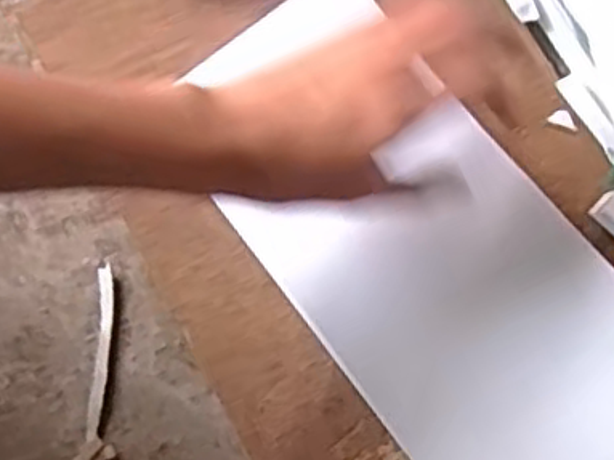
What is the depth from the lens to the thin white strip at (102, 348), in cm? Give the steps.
Edge pixels: (109, 263), (95, 456)
Physical size parallel to the image plane ≈ 10.8 cm
Apparent size = √((109 − 95)² + (456 − 263)²) = 194 px
Focal length ≈ 970 px
Distance = focal length × physical size ÷ apparent size = 970 × 10.8 ÷ 194 = 54.0 cm
